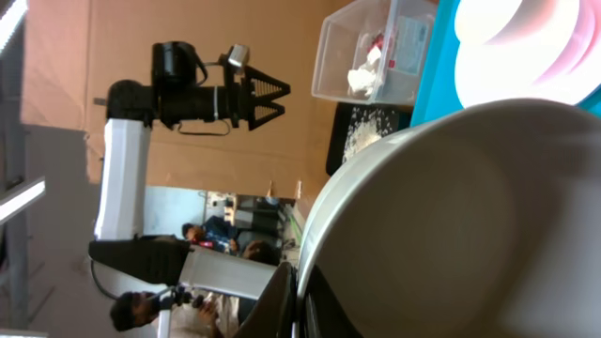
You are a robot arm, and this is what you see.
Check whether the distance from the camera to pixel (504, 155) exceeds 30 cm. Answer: no
